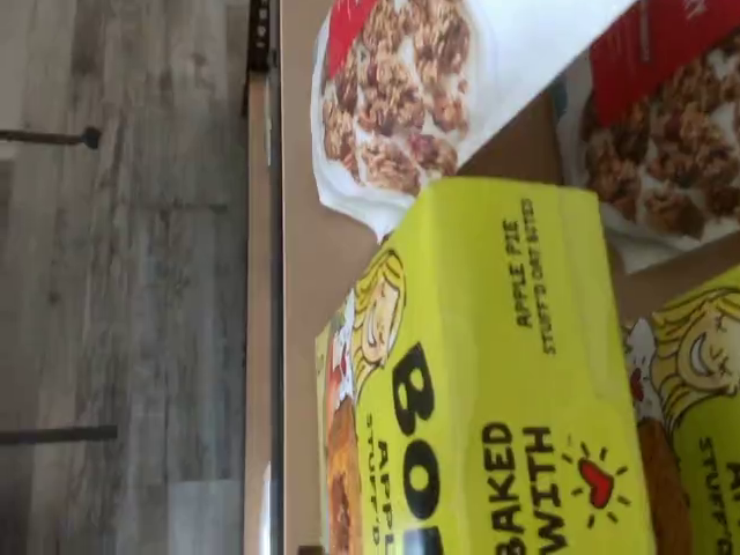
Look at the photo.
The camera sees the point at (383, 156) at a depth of 282 mm.
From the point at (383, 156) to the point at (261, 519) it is 724 mm.
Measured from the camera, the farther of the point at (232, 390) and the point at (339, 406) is the point at (232, 390).
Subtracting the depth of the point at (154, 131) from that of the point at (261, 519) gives -241 mm.
